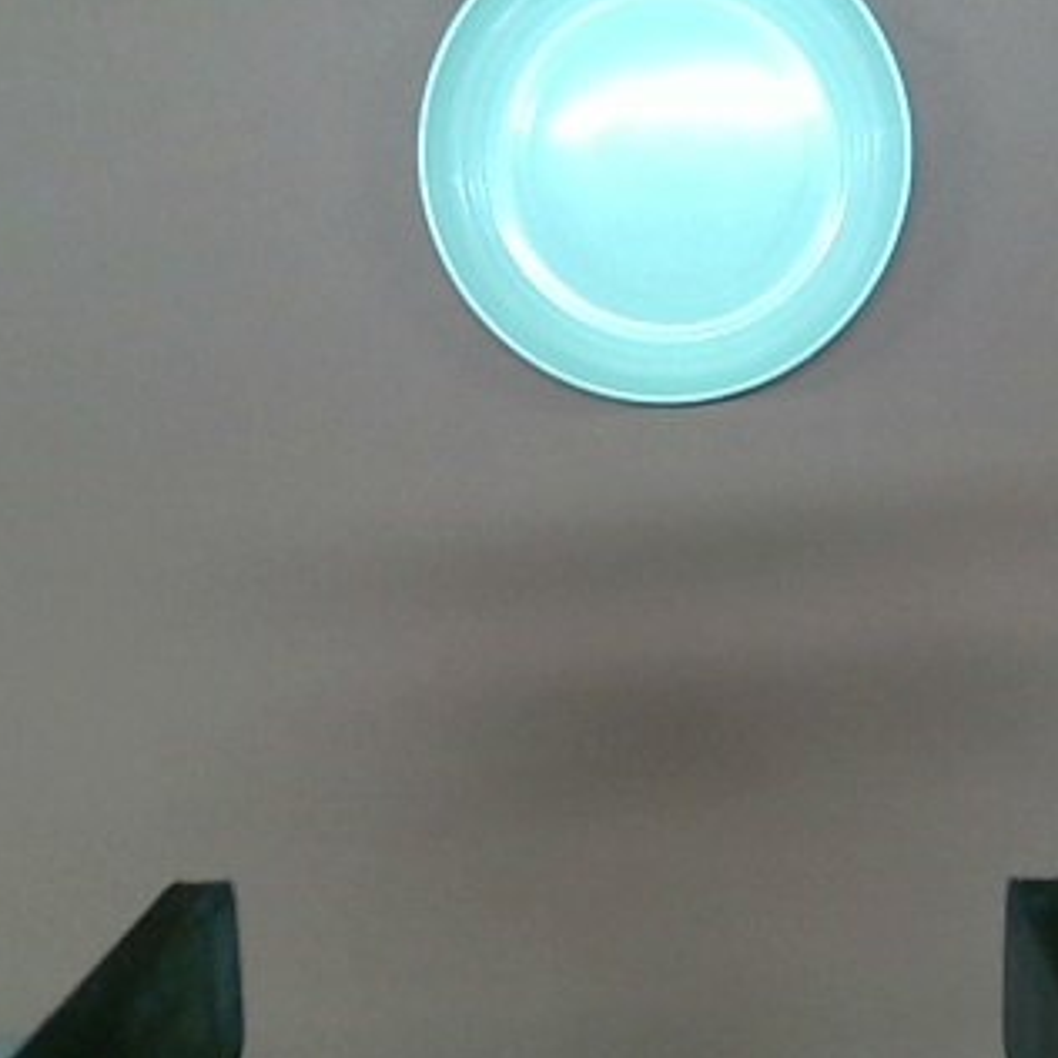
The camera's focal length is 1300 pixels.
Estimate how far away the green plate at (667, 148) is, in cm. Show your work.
True span ≈ 19.7 cm
Edges: (420, 152), (912, 152)
Span in pixels = 912 − 420 = 492 px
Distance = focal length × true span / span in pixels = 1300 × 19.7 / 492 = 52.1 cm
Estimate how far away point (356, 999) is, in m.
0.592
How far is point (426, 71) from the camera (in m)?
0.538
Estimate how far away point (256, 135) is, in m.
0.543
